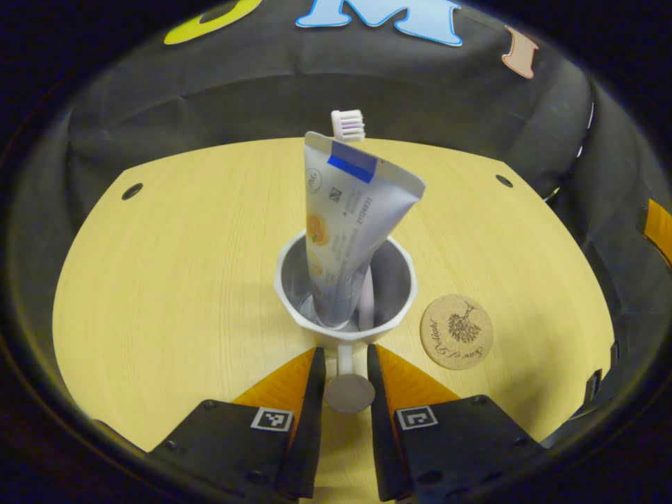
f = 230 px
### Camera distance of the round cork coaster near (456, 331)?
~0.204 meters

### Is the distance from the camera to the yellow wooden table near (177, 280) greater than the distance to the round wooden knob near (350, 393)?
Yes

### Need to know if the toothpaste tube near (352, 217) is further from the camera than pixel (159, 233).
No

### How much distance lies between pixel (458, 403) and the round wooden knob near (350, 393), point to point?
~0.052 meters

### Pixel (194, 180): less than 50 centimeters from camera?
Yes

